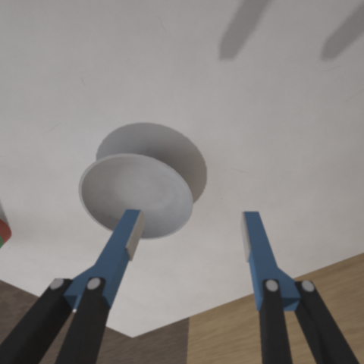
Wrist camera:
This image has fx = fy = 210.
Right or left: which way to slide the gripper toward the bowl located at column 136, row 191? left
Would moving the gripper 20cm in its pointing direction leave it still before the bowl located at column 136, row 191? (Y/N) N
